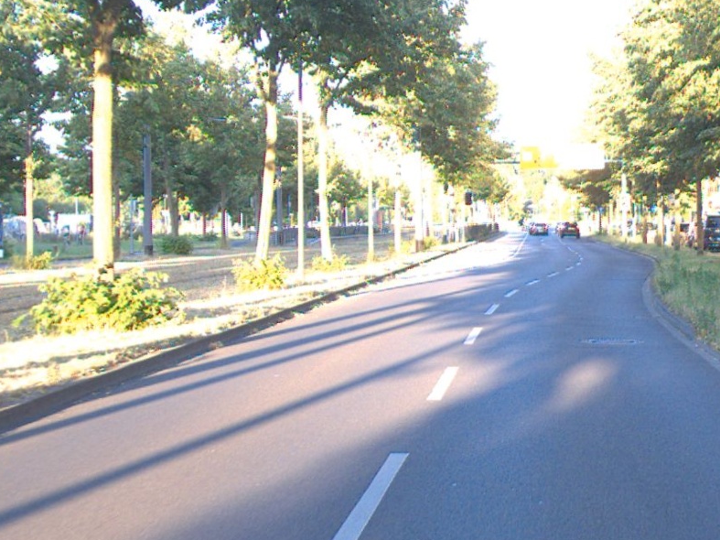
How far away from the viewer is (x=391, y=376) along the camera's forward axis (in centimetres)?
1550

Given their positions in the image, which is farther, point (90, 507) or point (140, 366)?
point (140, 366)

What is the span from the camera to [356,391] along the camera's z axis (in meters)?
14.2

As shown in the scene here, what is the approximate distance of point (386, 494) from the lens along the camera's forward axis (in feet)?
28.1

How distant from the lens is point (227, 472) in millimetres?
9670

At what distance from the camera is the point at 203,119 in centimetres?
6908

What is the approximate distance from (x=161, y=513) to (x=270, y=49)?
70.4 ft

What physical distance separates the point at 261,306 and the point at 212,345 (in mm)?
7164

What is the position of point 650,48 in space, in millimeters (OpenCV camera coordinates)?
(7356, -5377, 36818)

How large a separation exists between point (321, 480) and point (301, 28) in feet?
63.8

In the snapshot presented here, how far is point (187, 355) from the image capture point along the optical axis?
1712 cm

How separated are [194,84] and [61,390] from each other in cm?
5573

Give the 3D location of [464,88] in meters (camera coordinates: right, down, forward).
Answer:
(4.21, -7.02, 59.72)

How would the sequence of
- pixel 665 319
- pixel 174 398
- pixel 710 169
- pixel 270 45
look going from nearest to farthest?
1. pixel 174 398
2. pixel 665 319
3. pixel 270 45
4. pixel 710 169

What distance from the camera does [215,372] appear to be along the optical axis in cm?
1649

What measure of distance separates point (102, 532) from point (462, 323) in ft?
53.0

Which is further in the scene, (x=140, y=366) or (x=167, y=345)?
(x=167, y=345)

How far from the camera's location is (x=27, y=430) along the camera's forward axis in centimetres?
1185

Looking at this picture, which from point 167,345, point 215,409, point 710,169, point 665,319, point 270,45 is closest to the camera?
point 215,409

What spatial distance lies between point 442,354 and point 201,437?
7253 millimetres

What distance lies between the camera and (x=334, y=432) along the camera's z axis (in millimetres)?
11414

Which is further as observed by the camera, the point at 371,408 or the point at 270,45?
the point at 270,45

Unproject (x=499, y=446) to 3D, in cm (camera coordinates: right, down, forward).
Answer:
(100, 120, 1059)
